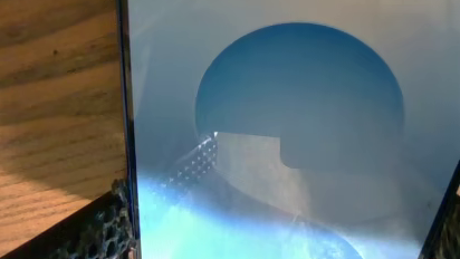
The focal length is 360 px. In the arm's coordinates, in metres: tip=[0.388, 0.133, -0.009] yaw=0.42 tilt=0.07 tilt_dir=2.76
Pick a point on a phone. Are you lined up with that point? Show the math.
Phone: pixel (327, 3)
Going straight down, the gripper lands at: (280, 212)
Error right in the image ~ 0.009 m
Error up in the image ~ 0.055 m
Image right, in the arm's axes = (cos(yaw), sin(yaw)) = (cos(0.42), sin(0.42)) = (0.913, 0.408)
Image up, in the arm's axes = (-sin(yaw), cos(yaw)) = (-0.408, 0.913)
Move = error right * image right + error up * image up = 0.009 * (0.913, 0.408) + 0.055 * (-0.408, 0.913) = (-0.014, 0.054) m
Target = tip + move = (0.388, 0.133) + (-0.014, 0.054) = (0.374, 0.187) m
Length of the move = sqrt((-0.014)**2 + 0.054**2) = 0.056 m
Lined up (within 0.02 m)? 0.056 >= 0.02, so no
